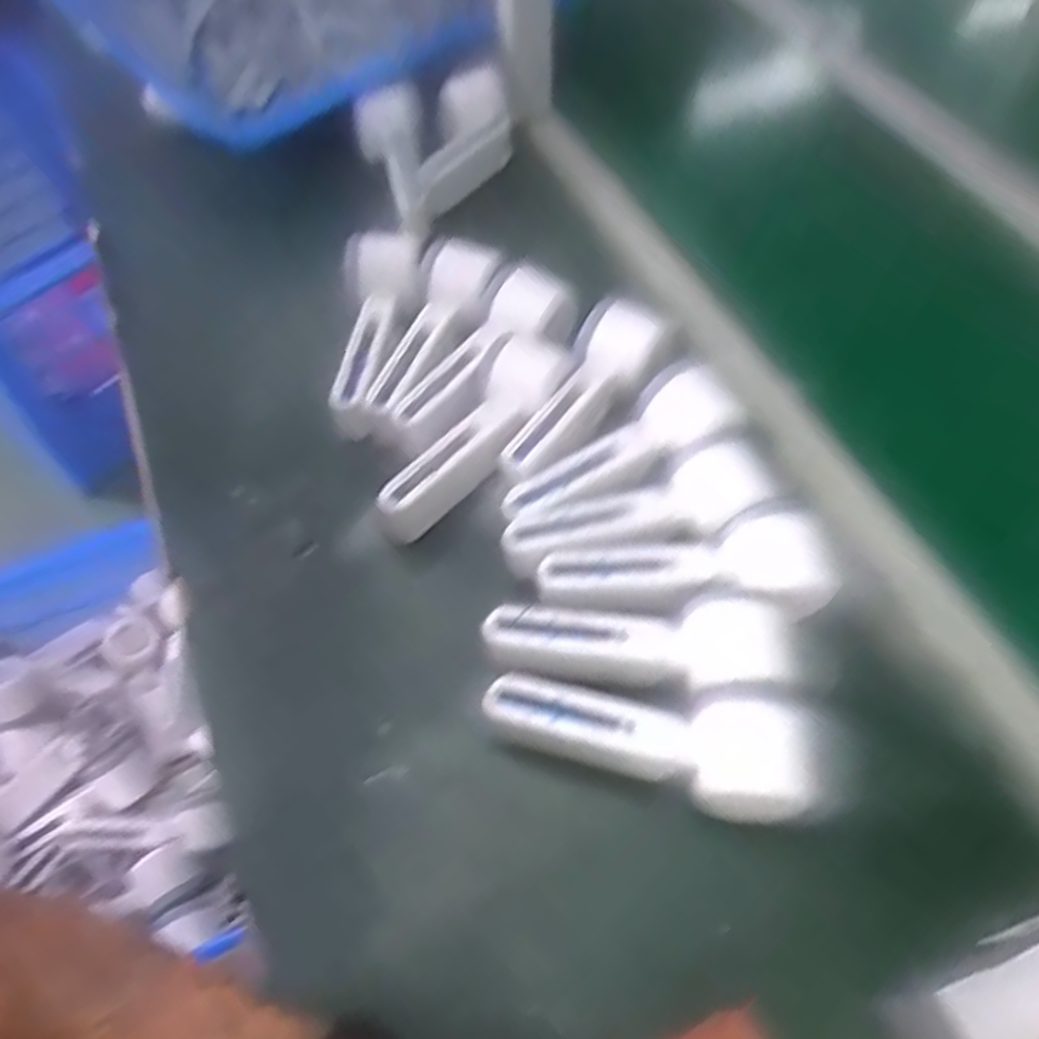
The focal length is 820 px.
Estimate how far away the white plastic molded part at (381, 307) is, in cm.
57.5
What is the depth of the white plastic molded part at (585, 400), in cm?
53.1
